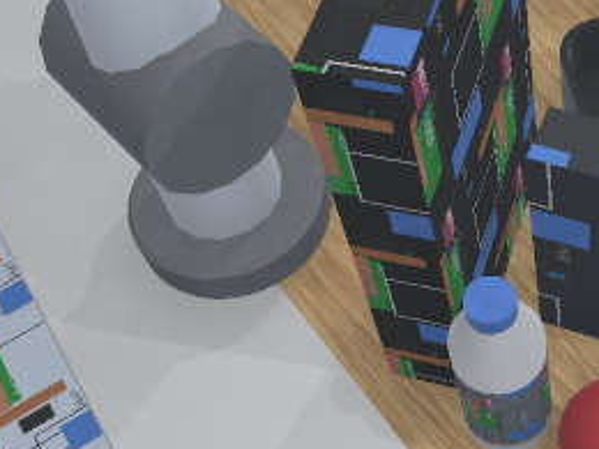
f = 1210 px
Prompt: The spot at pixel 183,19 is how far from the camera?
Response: From where the picture was taken, the spot at pixel 183,19 is about 0.696 m away.

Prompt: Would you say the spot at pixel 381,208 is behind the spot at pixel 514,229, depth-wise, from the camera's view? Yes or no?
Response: No

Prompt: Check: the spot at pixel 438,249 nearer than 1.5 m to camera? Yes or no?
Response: Yes

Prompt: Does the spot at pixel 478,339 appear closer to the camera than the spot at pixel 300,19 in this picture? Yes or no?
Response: Yes

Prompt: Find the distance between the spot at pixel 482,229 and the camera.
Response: The distance between the camera and the spot at pixel 482,229 comes out to 0.739 m.

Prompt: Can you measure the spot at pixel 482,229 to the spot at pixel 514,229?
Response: The distance separating the spot at pixel 482,229 and the spot at pixel 514,229 is roughly 0.102 m.

